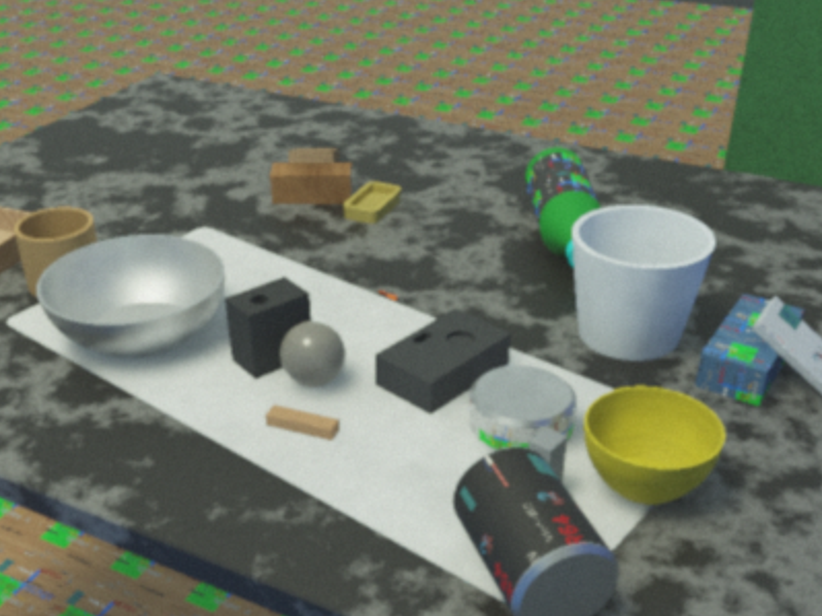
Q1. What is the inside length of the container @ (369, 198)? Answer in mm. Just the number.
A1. 64

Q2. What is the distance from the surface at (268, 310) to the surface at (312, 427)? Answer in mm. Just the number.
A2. 117

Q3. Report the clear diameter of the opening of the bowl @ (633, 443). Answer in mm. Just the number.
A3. 96

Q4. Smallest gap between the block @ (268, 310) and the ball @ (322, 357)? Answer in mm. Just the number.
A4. 7

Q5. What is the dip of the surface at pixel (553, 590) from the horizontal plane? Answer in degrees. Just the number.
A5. 90

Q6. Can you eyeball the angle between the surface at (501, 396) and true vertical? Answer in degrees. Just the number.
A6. 90

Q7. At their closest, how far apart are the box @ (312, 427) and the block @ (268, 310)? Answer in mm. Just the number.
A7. 57

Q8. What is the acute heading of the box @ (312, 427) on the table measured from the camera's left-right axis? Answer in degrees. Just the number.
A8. 20

